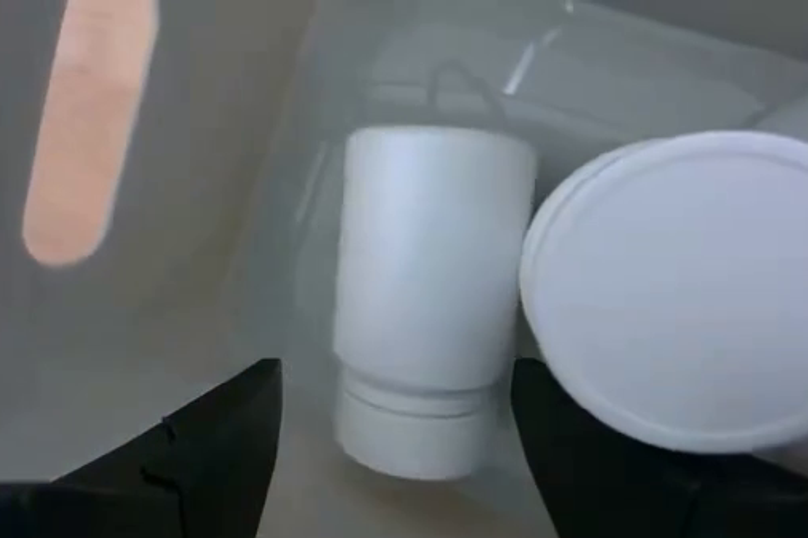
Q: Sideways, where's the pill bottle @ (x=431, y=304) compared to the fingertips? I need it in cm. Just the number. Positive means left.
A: -0.4
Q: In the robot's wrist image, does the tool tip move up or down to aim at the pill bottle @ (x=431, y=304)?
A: up
